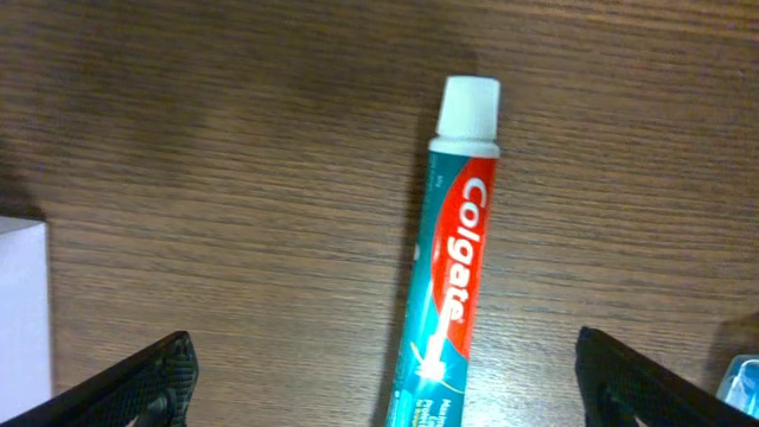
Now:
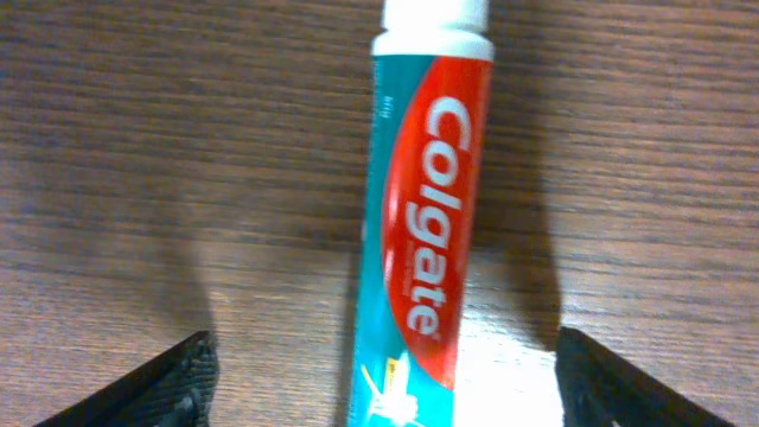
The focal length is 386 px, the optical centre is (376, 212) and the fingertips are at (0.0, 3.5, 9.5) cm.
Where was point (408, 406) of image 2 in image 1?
[439, 369]
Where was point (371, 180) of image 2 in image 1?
[425, 222]
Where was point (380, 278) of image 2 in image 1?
[427, 283]
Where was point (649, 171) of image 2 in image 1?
[594, 220]
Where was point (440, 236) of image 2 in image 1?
[467, 257]
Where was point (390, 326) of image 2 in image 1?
[432, 313]
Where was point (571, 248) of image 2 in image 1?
[545, 269]
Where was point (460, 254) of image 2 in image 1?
[478, 268]
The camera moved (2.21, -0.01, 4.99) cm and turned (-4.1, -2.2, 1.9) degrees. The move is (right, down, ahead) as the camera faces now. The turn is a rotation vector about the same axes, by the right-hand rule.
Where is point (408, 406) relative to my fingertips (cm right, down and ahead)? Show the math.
In image 1: (439, 369)
Lens distortion: small
With the camera's turn undone = (439, 369) rotated by (4.1, 2.2, -1.9) degrees = (457, 336)
Shift in y = 336 - 406 = -70 px
Pixels from centre = 336 - 212 = 124 px
Depth = (focal length * move down - pixels from centre * move ahead) / shift = (386 * (-0.01) - 124 * 4.99) / (-70) = (-3.86 - 618.76) / (-70) = -622.62 / (-70) = 8.9 cm
Right of the camera = (x - centre x) * depth / focal length = (408 - 376) * 8.9 / 386 = 0.7 cm
Down from the camera = (y - centre y) * depth / focal length = (406 - 212) * 8.9 / 386 = 4.5 cm
From the fingertips = (right, down, depth) - fingertips = (0.7, 4.5, 8.9) - (0.0, 3.5, 9.5) = (0.7, 1.0, -0.6) cm
Would the fingertips close on that exact spot? yes
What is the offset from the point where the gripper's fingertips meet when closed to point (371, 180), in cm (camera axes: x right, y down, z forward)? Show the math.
In image 1: (425, 222)
Lens distortion: small
With the camera's turn undone = (425, 222) rotated by (4.1, 2.2, -1.9) degrees = (440, 192)
Shift in x = 440 - 371 = 69 px
Pixels from centre = 440 - 376 = 64 px
Depth = (focal length * move right - pixels from centre * move ahead) / shift = (386 * 2.21 - 64 * 4.99) / 69 = (853.06 - 319.36) / 69 = 533.7 / 69 = 7.7 cm
Right of the camera = (x - centre x) * depth / focal length = (371 - 376) * 7.7 / 386 = -0.1 cm
Down from the camera = (y - centre y) * depth / focal length = (180 - 212) * 7.7 / 386 = -0.6 cm
From the fingertips = (right, down, depth) - fingertips = (-0.1, -0.6, 7.7) - (0.0, 3.5, 9.5) = (-0.1, -4.1, -1.8) cm
Would the fingertips close on that exact spot? no
